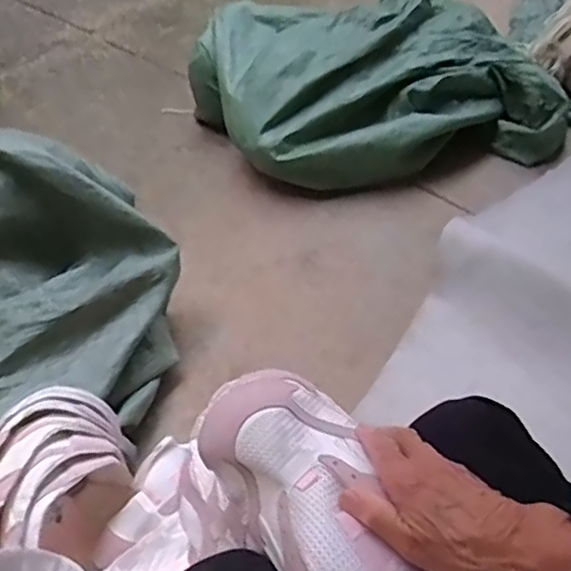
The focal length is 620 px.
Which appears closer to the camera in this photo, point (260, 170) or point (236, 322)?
point (236, 322)

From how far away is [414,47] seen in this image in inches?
60.40

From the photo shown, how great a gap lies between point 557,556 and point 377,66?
1.284 m

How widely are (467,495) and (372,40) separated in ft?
4.213

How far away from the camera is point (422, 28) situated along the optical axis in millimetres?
1597

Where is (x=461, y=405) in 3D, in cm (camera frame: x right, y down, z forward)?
(15.3, 10.5, 53.1)

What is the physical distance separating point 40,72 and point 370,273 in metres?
1.292

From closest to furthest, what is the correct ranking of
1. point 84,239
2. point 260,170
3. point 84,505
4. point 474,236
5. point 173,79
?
1. point 84,505
2. point 84,239
3. point 474,236
4. point 260,170
5. point 173,79

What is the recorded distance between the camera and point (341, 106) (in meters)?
1.417

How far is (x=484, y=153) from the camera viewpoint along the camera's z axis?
151.8cm

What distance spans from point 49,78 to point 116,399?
129.5 cm

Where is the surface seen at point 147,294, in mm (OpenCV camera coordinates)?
(-224, 16, 1024)

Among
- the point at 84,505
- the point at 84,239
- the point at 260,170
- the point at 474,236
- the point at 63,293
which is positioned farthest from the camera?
the point at 260,170

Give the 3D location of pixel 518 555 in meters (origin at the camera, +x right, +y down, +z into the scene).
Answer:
(0.138, 0.160, 0.357)

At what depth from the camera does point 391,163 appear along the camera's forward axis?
4.606ft

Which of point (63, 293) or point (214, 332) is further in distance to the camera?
point (214, 332)

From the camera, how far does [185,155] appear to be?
5.225 feet

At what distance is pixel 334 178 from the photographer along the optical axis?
1.365 metres

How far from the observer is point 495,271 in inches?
48.82

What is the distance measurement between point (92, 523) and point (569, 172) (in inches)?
48.00

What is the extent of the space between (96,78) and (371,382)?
137.3cm

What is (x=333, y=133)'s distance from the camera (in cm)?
141.4

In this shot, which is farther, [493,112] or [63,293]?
[493,112]
